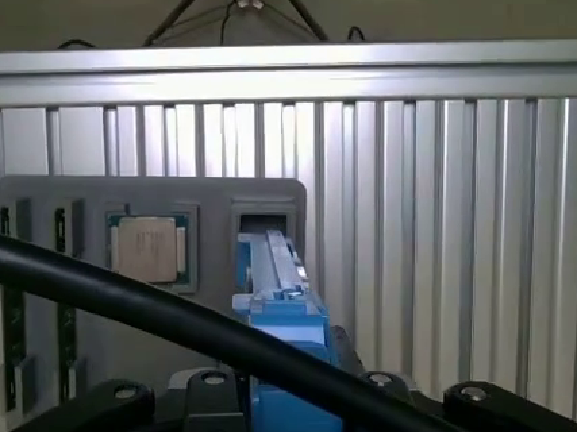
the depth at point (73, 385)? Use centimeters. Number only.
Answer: 34.0
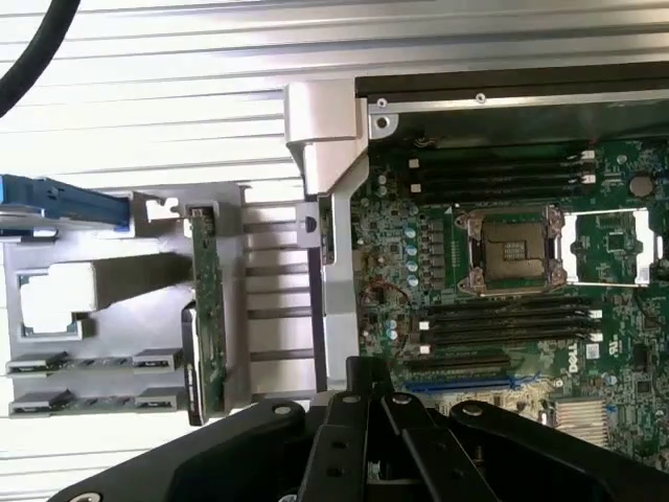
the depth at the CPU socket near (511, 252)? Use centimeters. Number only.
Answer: 36.1
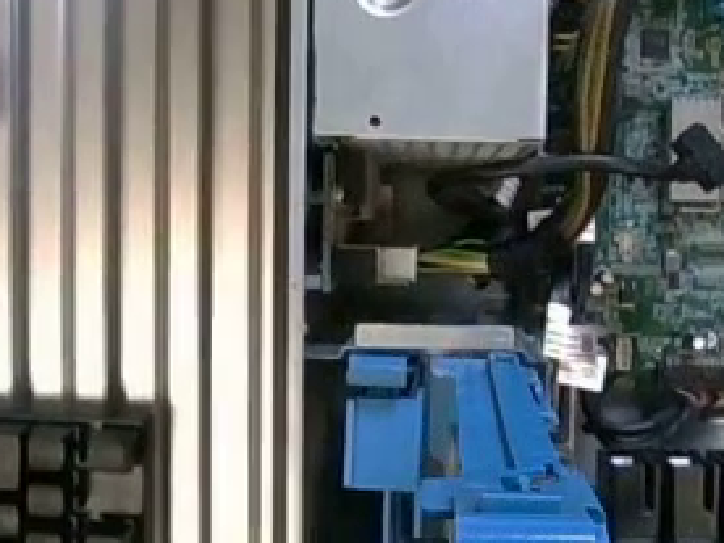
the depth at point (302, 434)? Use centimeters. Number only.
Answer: 28.5
